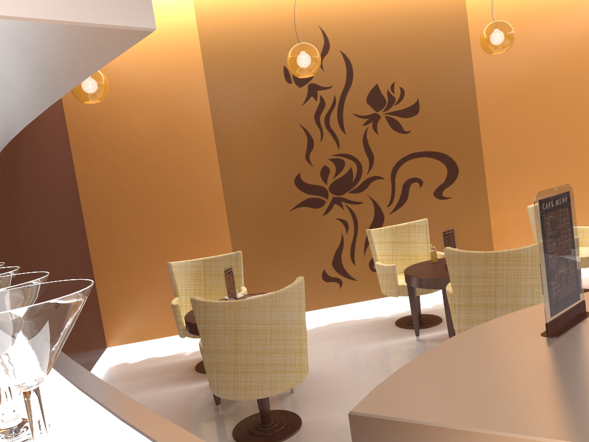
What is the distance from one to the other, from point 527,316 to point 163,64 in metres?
4.85

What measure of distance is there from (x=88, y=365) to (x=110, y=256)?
1207 millimetres

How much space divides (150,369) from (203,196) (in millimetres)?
1889

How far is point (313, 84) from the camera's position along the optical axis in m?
5.74

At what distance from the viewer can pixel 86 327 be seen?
4.98 m

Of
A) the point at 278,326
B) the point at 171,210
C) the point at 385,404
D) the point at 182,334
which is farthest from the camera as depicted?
the point at 171,210

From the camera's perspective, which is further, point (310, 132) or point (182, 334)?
point (310, 132)

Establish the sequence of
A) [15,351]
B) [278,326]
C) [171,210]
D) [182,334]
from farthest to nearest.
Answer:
[171,210] → [182,334] → [278,326] → [15,351]

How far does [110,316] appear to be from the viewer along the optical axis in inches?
220

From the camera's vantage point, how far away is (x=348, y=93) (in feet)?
19.0

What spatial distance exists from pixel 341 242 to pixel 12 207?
136 inches

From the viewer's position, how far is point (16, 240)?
3.47 m

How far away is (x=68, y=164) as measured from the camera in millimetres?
5240

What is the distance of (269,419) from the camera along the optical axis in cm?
345

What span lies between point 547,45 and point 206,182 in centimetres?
436

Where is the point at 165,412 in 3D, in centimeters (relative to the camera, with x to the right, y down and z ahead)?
(-100, 148, 395)

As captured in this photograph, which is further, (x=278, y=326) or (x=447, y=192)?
(x=447, y=192)

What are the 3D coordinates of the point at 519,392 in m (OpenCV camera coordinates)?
(0.51, 0.39, 1.16)

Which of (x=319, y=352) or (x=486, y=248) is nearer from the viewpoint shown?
(x=319, y=352)

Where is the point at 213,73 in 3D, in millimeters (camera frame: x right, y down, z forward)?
(-884, -1608, 5581)

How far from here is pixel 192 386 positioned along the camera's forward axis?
14.4 feet

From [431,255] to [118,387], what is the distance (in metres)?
3.12

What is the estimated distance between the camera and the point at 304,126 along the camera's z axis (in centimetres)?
576
